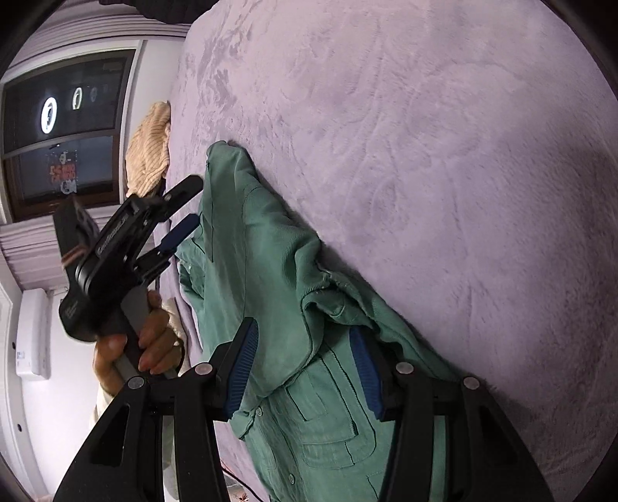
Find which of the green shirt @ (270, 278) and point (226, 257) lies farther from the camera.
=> point (226, 257)
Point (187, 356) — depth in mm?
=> 613
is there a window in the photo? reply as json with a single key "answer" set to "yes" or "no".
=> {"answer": "yes"}
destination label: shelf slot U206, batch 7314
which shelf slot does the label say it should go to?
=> slot U206
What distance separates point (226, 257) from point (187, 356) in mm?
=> 542
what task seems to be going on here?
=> someone seems to be folding or arranging a piece of clothing using hand-held grippers.
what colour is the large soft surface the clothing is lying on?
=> pale purple
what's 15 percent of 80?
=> 12
